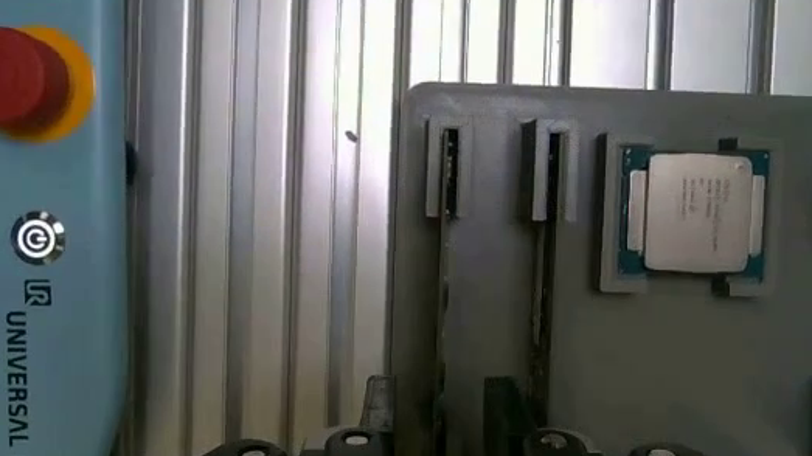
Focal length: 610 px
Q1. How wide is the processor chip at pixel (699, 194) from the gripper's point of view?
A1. Around 3.8 centimeters.

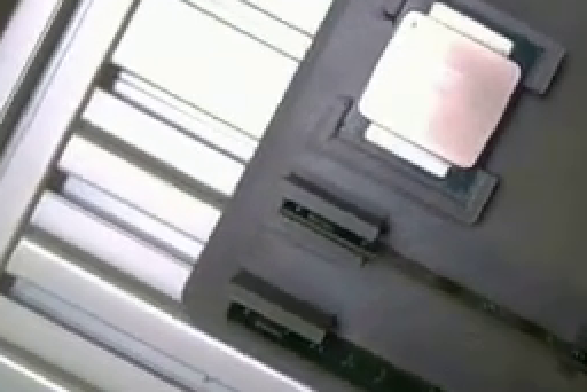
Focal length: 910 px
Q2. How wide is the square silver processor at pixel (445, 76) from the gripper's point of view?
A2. Around 4.3 centimeters.

